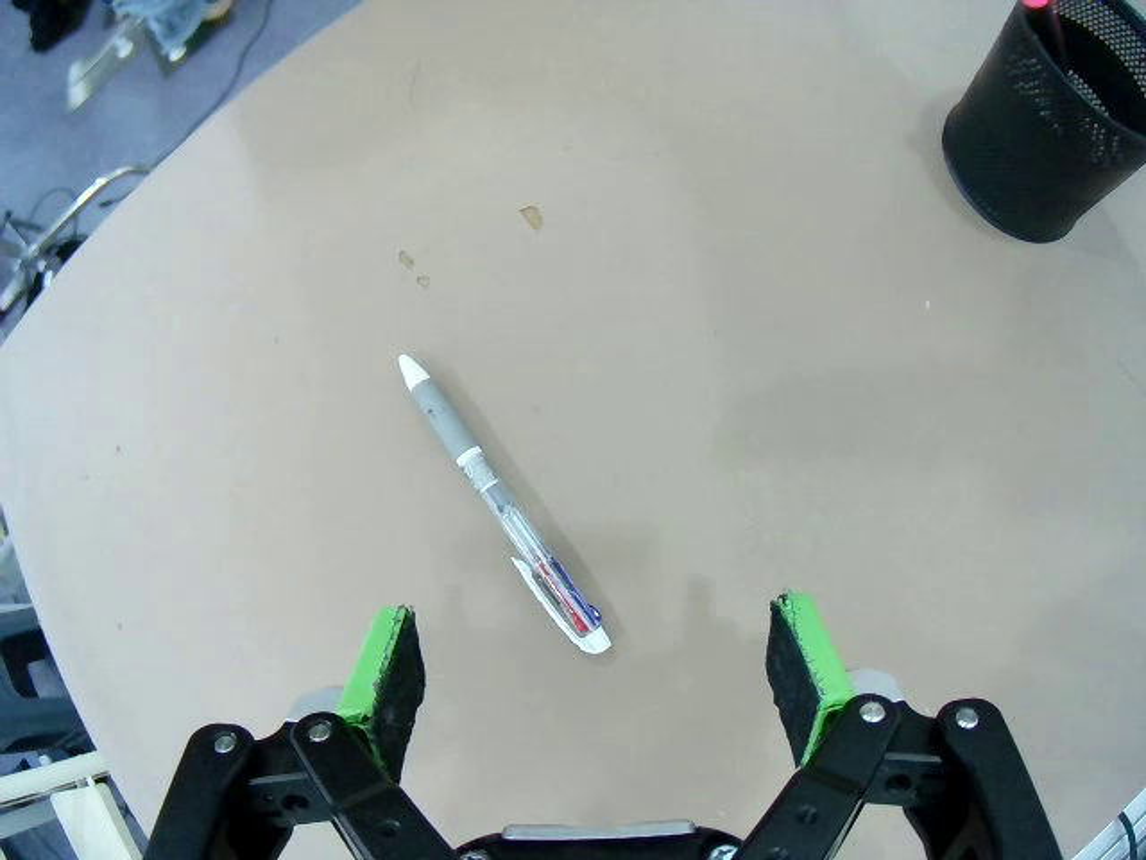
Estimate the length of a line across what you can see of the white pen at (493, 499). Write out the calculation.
Actual size ≈ 13.7 cm
Edges: (400, 367), (601, 653)
Apparent size = sqrt((601 - 400)^2 + (653 - 367)^2) = 350 px
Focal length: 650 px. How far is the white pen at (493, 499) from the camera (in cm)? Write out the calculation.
Distance = focal length * actual size / apparent size = 650 * 13.7 / 350 = 25.4 cm
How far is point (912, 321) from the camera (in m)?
0.24
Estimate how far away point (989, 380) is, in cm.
22.8
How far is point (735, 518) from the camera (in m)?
0.24
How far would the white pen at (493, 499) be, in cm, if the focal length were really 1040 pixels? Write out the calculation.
Distance = focal length * actual size / apparent size = 1040 * 13.7 / 350 = 40.7 cm
